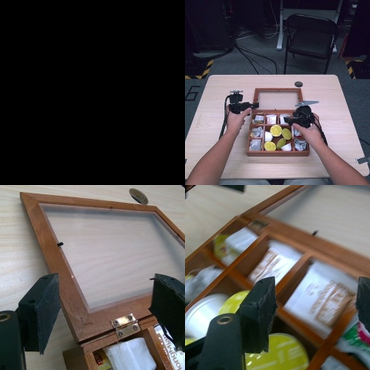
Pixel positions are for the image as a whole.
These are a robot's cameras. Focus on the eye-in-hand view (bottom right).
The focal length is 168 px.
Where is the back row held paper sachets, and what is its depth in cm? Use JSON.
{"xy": [324, 300], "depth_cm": 14.8}
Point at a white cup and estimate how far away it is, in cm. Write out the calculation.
Pixel: (203, 318)
Opposite edges: (187, 337), (212, 295)
Size in the image = √((212 - 187)² + (337 - 295)²) = 49 px
Actual size ≈ 4.6 cm
Depth = focal length × actual size / size in the image = 168 × 4.6 / 49 = 15.8 cm
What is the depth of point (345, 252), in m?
0.16
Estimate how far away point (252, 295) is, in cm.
7.7
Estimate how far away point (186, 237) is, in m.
0.32
